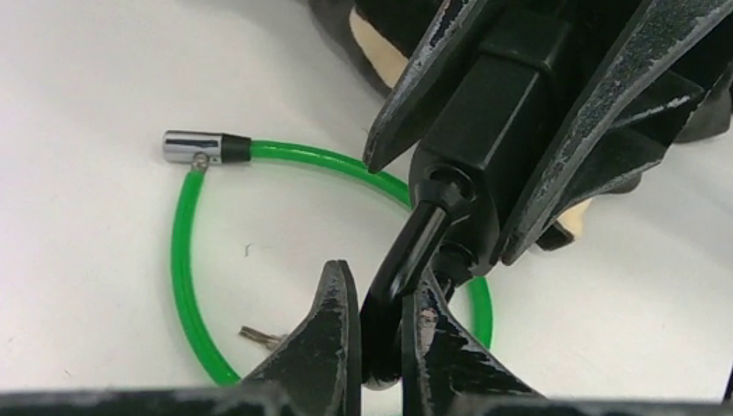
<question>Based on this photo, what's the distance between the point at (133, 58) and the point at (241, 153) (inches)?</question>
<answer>5.5 in</answer>
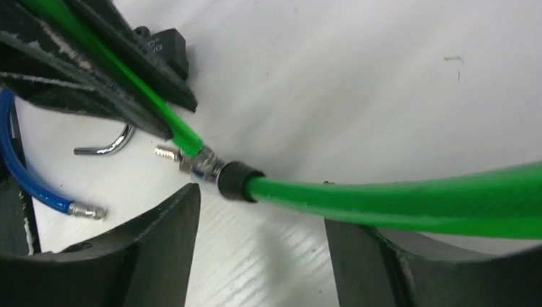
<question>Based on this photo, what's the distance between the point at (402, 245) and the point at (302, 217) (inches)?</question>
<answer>4.0 in</answer>
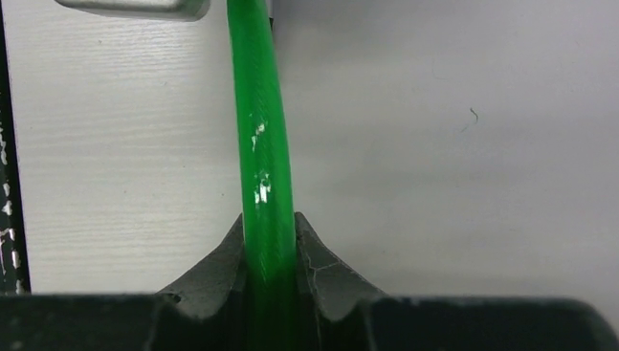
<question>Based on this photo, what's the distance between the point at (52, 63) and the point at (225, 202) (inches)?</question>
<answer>5.6 in</answer>
